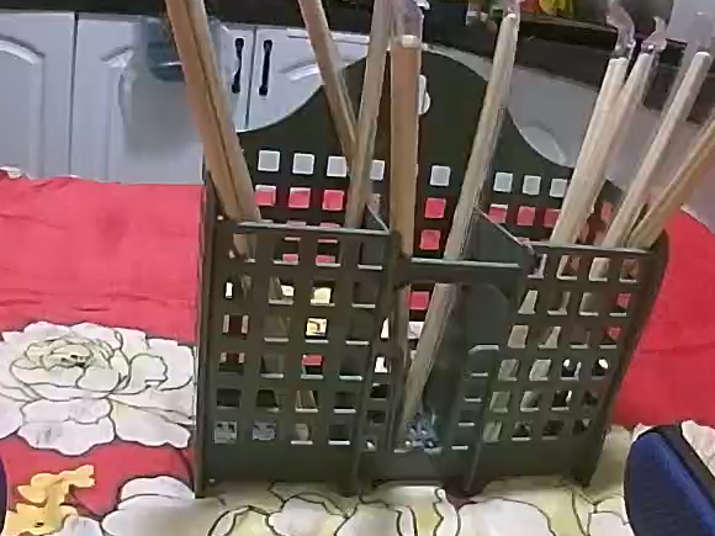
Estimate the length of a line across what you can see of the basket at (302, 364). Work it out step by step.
Actual span: about 17.8 cm
Opposite edges: (429, 480), (433, 50)
Span in the image = sqrt((433 - 429)^2 + (480 - 50)^2) = 430 px
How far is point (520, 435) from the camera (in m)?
0.299
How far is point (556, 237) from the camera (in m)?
0.326
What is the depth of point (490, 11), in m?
2.127
